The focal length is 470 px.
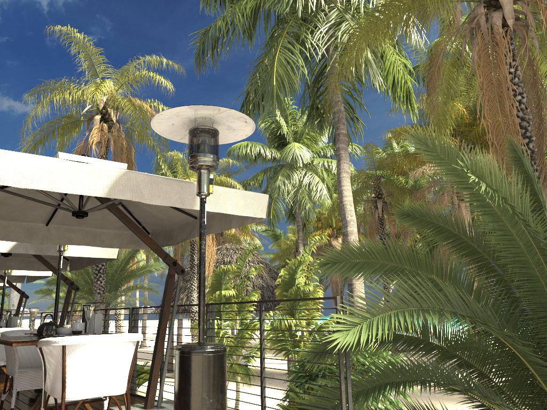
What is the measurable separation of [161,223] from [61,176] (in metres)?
2.43

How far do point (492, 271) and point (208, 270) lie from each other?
17.2 metres

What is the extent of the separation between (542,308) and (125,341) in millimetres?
3414

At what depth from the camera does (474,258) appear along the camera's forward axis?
495cm

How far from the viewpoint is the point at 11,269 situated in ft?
25.6

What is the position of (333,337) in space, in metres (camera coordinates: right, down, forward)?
(0.38, 0.90, 3.00)

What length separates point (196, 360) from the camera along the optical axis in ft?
8.89

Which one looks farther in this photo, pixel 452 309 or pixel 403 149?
pixel 403 149

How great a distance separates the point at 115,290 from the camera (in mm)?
18164

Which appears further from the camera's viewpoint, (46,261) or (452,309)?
(46,261)

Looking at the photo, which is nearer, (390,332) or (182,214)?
(390,332)

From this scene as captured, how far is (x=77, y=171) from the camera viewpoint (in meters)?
3.07

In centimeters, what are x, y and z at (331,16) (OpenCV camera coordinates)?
(154, -473, 1247)

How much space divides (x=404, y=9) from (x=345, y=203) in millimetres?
5140

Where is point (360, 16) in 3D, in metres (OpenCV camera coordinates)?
(2.65, -5.49, 14.46)

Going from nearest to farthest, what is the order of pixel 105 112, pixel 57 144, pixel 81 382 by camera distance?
pixel 81 382
pixel 105 112
pixel 57 144

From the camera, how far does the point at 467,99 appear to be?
17378 millimetres

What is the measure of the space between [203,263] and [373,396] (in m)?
1.71

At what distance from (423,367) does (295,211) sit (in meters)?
27.9

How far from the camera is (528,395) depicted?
4.28 m

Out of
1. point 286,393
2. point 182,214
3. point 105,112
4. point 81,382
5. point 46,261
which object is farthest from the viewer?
point 105,112

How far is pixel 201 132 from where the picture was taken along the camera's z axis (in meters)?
3.09

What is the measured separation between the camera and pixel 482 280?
171 inches
